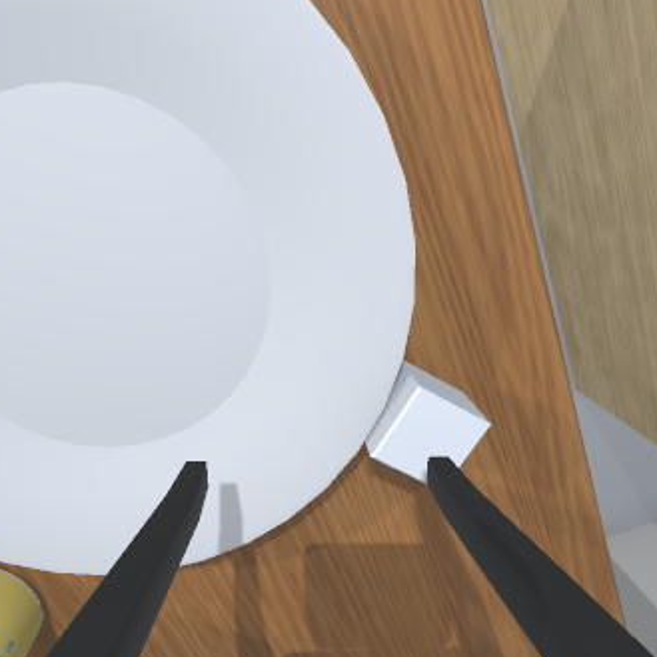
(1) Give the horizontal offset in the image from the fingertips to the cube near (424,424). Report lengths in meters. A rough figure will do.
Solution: 0.04 m right
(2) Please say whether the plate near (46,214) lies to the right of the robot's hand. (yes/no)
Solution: no
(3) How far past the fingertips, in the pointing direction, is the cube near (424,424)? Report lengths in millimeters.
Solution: 19 mm
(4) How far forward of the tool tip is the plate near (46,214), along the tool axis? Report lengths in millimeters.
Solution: 41 mm
